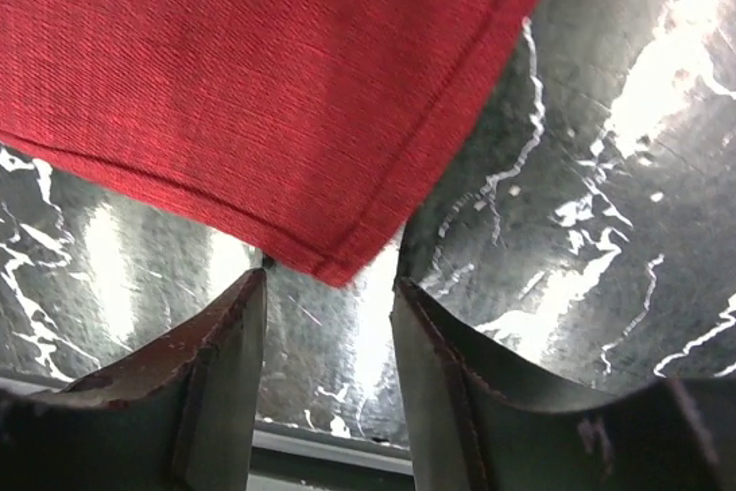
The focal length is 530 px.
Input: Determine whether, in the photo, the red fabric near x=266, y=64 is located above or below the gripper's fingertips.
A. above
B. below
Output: A
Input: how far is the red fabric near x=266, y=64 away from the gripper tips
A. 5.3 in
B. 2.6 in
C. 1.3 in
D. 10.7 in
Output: B
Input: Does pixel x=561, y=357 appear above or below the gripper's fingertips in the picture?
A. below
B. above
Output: A
